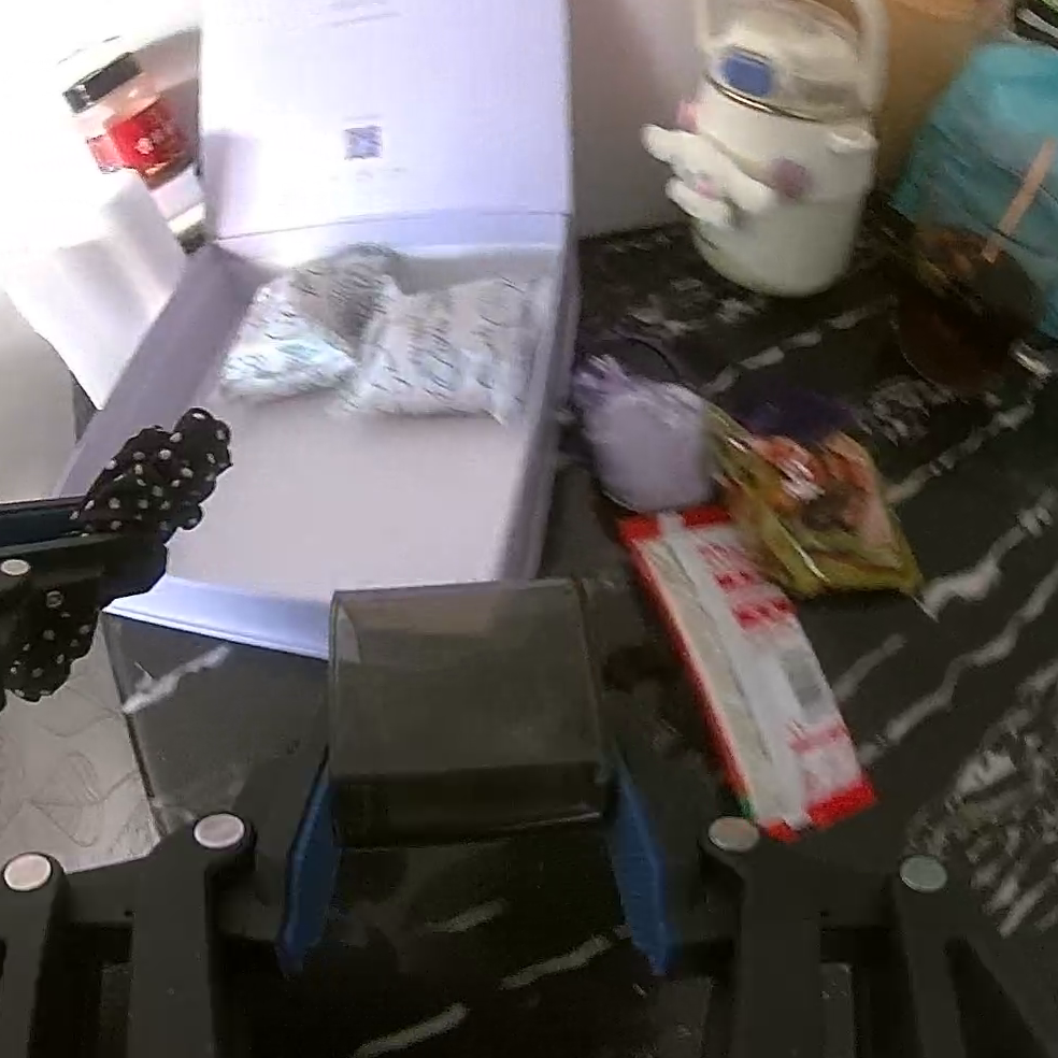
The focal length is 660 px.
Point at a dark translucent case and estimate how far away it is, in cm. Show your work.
Location: (467, 702)
Opposite edges: (330, 721), (601, 703)
Span in the image = √((601 − 330)² + (721 − 703)²) = 272 px
Actual span ≈ 4.2 cm
Distance from the camera = focal length × actual span ÷ span in the image = 660 × 4.2 ÷ 272 = 10.2 cm
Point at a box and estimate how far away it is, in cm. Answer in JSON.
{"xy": [370, 476], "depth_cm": 31.7}
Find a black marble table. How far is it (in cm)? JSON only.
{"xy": [1015, 648], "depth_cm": 21.7}
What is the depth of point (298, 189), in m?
0.338
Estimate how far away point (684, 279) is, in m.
0.356
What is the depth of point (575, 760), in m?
0.092
